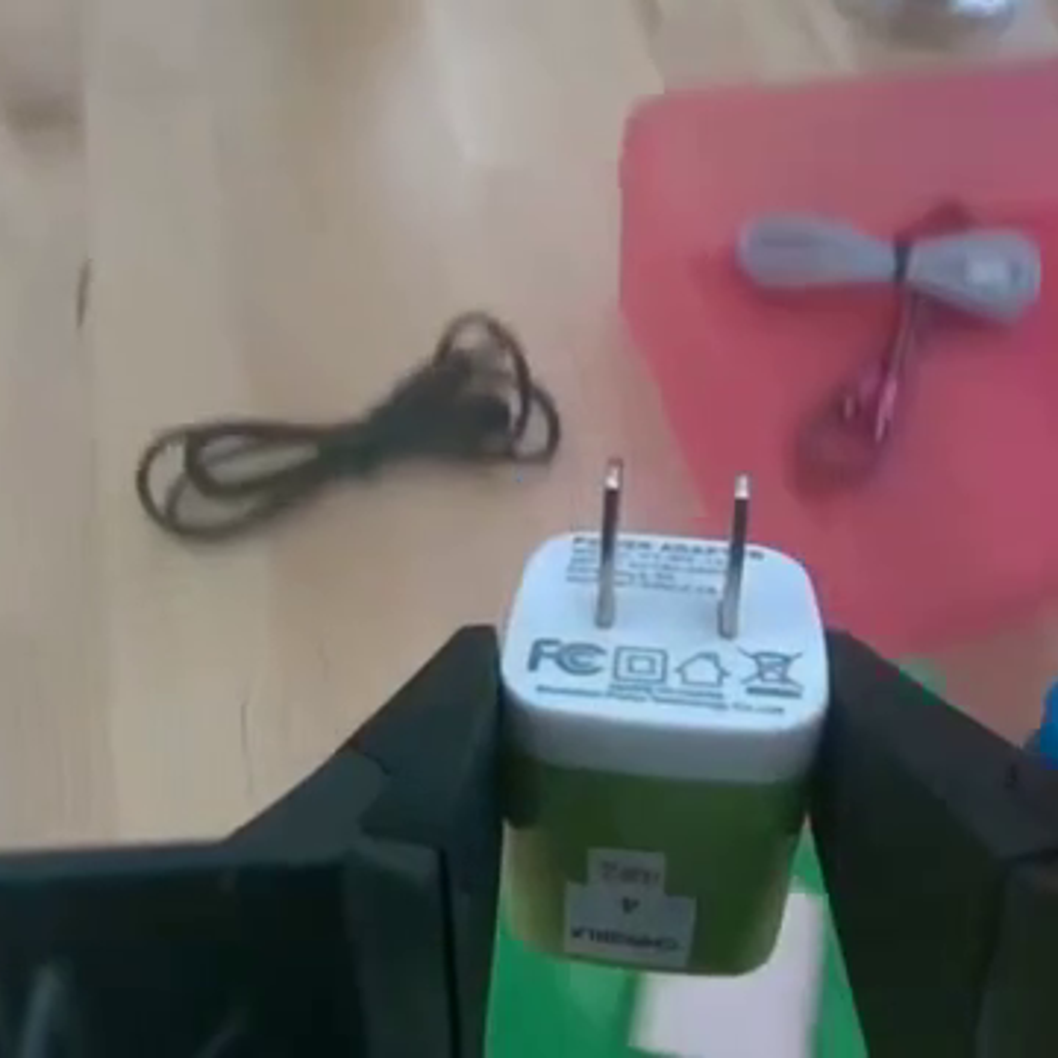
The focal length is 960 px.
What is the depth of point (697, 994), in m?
0.22
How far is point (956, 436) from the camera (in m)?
0.35
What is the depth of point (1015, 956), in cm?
6.1
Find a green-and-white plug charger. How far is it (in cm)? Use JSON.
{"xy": [656, 771], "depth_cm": 9.1}
